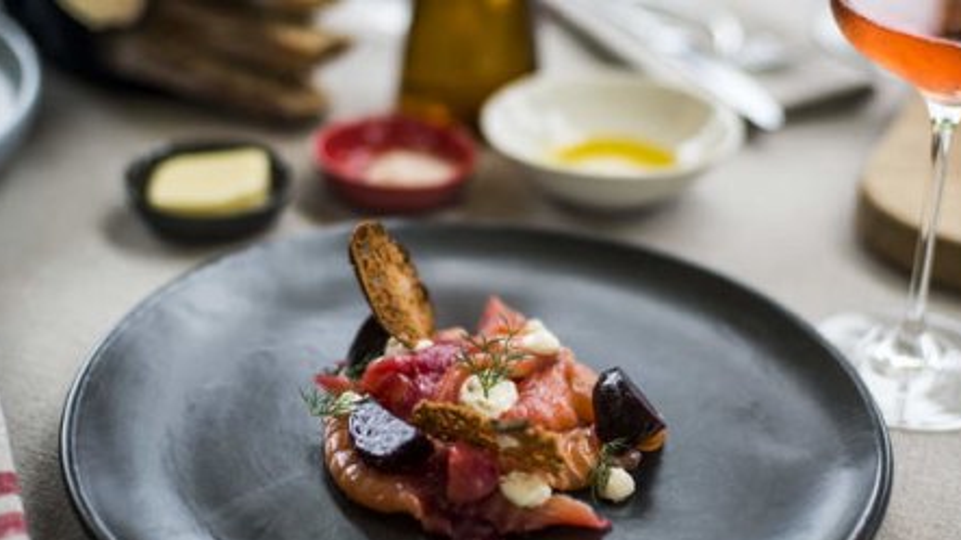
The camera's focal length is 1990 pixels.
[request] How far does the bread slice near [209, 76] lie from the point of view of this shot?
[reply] 995 mm.
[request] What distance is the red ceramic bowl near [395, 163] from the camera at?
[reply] 947 mm.
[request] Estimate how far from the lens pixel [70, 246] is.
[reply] 898 mm.
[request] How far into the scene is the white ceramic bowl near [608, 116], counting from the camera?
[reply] 975 mm.
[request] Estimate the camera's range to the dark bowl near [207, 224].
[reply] 892 mm.
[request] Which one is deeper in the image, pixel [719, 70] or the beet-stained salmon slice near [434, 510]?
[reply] Pixel [719, 70].
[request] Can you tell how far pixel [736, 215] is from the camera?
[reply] 943 mm.
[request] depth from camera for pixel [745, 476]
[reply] 743 mm.
